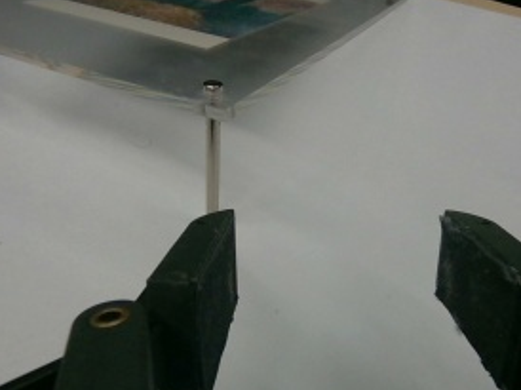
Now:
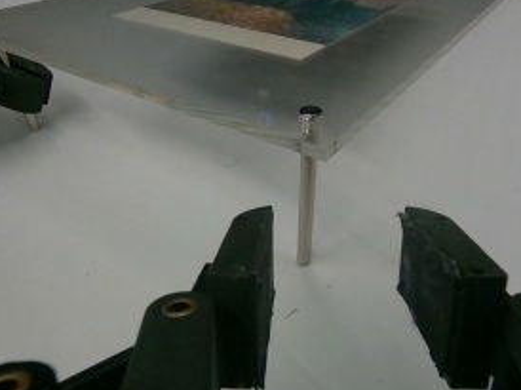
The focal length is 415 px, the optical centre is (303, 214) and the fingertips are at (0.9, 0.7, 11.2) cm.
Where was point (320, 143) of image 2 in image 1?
[222, 108]
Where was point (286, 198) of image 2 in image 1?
[198, 174]
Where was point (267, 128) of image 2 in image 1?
[175, 95]
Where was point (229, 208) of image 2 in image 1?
[146, 185]
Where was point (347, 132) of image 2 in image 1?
[245, 99]
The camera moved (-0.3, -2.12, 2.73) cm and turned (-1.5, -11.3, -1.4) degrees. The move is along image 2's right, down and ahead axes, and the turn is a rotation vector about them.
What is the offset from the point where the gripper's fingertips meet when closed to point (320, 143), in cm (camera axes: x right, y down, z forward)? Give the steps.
Match in image 1: (222, 108)
Lens distortion: small
Without the rotation = (222, 108) rotated by (1.5, 11.3, 1.4) degrees = (307, 97)
Disparity in y = 97 - 143 = -46 px
Pixels from centre = 97 - 214 = -117 px
Depth = (focal length * move down - pixels from centre * move ahead) / disparity = (415 * (-2.12) - (-117) * 2.73) / (-46) = (-879.8 - (-319.41)) / (-46) = -560.39 / (-46) = 12.2 cm
Right of the camera = (x - centre x) * depth / focal length = (320 - 303) * 12.2 / 415 = 0.5 cm
Down from the camera = (y - centre y) * depth / focal length = (143 - 214) * 12.2 / 415 = -2.1 cm
Offset = (right, down, depth) - fingertips = (0.5, -2.1, 12.2) - (0.9, 0.7, 11.2) = (-0.4, -2.8, 1.0) cm
Would the fingertips close on that exact spot? no
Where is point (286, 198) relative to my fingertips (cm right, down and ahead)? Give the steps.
Match in image 1: (198, 174)
Lens distortion: small
Without the rotation = (198, 174) rotated by (1.5, 11.3, 1.4) degrees = (283, 163)
Disparity in y = 163 - 198 = -35 px
Pixels from centre = 163 - 214 = -51 px
Depth = (focal length * move down - pixels from centre * move ahead) / disparity = (415 * (-2.12) - (-51) * 2.73) / (-35) = (-879.8 - (-139.23)) / (-35) = -740.57 / (-35) = 21.2 cm
Right of the camera = (x - centre x) * depth / focal length = (286 - 303) * 21.2 / 415 = -0.9 cm
Down from the camera = (y - centre y) * depth / focal length = (198 - 214) * 21.2 / 415 = -0.8 cm
Offset = (right, down, depth) - fingertips = (-0.9, -0.8, 21.2) - (0.9, 0.7, 11.2) = (-1.8, -1.5, 10.0) cm
Would the fingertips close on that exact spot? no
